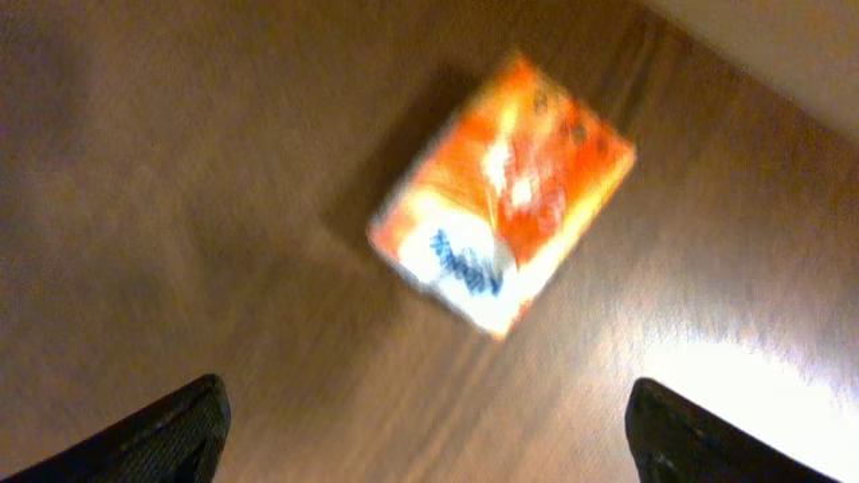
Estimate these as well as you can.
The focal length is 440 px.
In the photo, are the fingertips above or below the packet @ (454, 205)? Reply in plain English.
The fingertips appear below the packet @ (454, 205) in the photo.
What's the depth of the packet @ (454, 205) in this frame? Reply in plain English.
It's 0.142 metres away.
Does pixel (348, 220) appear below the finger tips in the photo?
No.
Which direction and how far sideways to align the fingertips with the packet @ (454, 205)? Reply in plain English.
0.009 metres right, approximately.
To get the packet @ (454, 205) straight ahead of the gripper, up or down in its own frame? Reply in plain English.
It's up.
